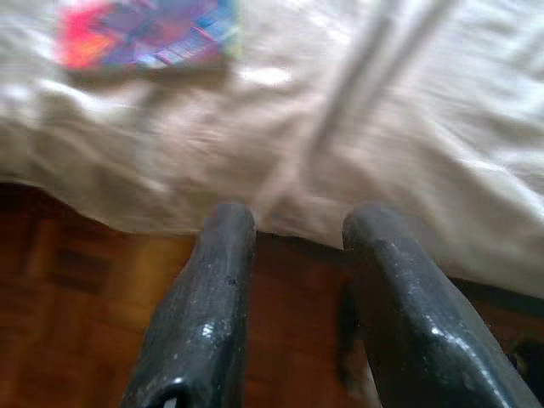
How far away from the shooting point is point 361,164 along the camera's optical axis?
0.262 metres

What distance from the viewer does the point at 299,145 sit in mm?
259

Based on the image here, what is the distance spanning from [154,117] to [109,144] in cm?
4.7

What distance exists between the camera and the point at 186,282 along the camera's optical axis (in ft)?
0.209

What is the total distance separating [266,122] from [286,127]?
0.051 ft

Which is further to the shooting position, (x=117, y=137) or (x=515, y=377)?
(x=117, y=137)

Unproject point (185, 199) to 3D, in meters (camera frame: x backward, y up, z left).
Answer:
(-0.307, 0.004, 0.080)

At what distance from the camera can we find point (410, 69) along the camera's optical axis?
257mm

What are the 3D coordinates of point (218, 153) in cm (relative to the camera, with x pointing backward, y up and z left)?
(-27.0, 4.0, 4.4)

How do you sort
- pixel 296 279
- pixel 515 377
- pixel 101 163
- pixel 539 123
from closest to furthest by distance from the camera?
pixel 515 377 < pixel 539 123 < pixel 101 163 < pixel 296 279

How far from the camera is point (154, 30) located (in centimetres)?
25.7

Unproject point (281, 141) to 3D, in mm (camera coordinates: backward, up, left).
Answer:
(-260, 48, -6)

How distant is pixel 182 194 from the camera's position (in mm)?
301

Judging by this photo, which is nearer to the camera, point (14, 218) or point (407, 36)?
point (407, 36)

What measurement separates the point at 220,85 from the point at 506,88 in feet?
0.707

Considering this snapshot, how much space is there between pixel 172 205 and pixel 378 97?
8.00 inches

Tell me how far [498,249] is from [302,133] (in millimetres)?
188

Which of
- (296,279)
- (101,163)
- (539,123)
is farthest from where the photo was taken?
(296,279)

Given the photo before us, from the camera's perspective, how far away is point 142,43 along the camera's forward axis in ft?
0.843

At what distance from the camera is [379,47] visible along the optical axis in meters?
0.258

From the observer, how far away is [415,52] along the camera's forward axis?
25.8 centimetres

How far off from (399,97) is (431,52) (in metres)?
0.044
